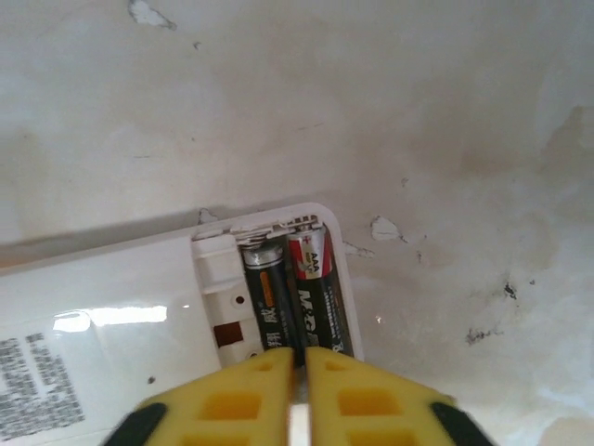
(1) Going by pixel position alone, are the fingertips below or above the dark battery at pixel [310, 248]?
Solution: Below.
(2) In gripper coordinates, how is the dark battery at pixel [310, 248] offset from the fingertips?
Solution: 0.3 centimeters right, then 2.8 centimeters up, then 1.1 centimeters forward.
